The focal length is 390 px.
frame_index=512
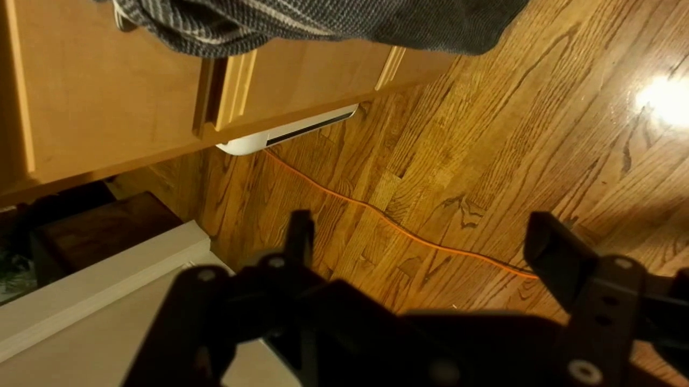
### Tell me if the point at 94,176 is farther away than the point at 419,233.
no

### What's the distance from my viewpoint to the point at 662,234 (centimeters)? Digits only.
81

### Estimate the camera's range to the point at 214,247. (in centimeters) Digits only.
175

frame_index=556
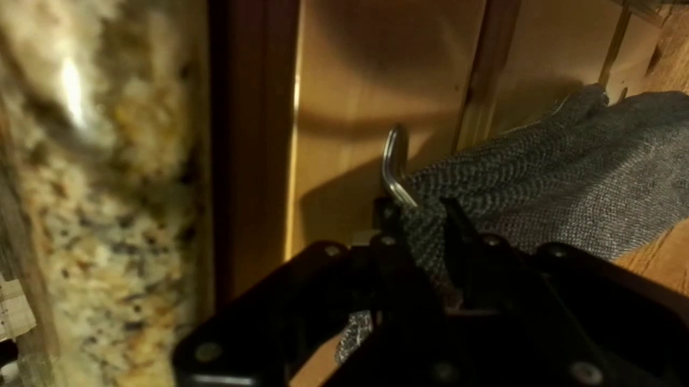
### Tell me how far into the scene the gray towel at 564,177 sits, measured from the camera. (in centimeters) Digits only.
22

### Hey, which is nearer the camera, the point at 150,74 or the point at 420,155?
point at 150,74

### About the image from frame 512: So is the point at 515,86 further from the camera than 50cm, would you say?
yes

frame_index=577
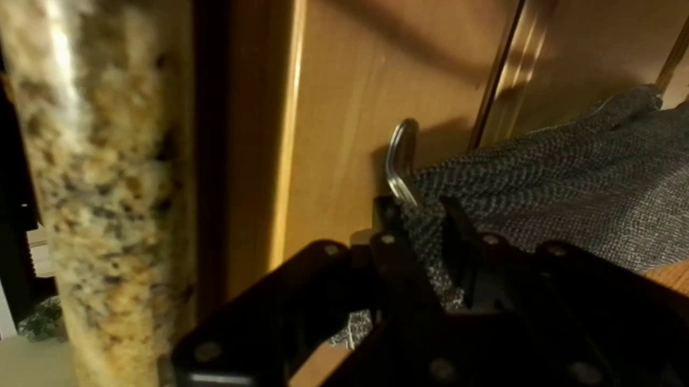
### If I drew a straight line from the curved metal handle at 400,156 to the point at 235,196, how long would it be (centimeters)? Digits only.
7

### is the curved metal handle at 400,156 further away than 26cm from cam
no

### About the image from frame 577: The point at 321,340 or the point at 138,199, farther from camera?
point at 321,340

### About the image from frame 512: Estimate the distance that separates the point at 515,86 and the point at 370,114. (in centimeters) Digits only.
37

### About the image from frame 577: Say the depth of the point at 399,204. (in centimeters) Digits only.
16

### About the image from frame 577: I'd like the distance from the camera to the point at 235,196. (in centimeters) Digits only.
14

